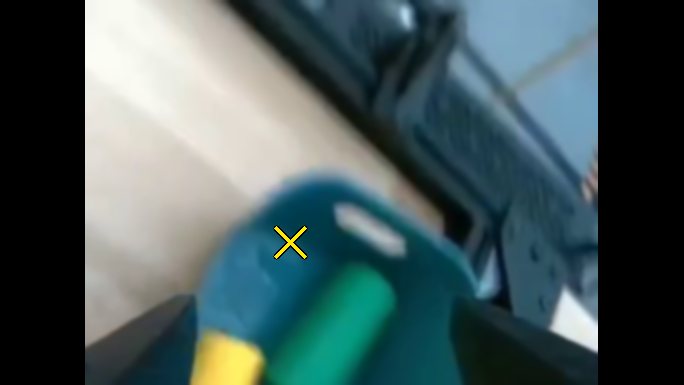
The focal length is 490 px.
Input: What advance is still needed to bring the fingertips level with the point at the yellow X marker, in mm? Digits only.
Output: 98
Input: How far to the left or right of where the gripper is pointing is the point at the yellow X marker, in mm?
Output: 4 left
